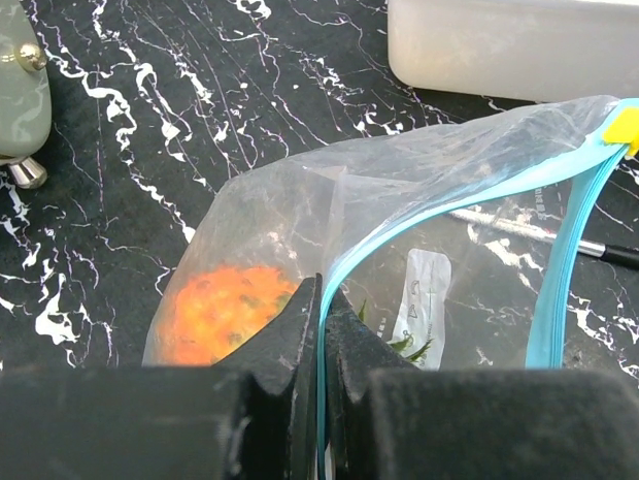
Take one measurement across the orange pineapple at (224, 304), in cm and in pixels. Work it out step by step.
Physical size: about 10.7 cm
Endpoints: (159, 358), (270, 267)
Size in pixels = sqrt((270 - 159)^2 + (358 - 267)^2) = 144 px
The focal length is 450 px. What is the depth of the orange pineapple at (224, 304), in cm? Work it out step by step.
Distance from the camera = focal length * physical size / size in pixels = 450 * 10.7 / 144 = 33.4 cm
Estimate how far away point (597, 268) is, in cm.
34.1
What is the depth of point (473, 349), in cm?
32.6
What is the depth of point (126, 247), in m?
0.366
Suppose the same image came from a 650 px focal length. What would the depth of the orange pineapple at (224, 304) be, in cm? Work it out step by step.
Distance from the camera = focal length * physical size / size in pixels = 650 * 10.7 / 144 = 48.3 cm
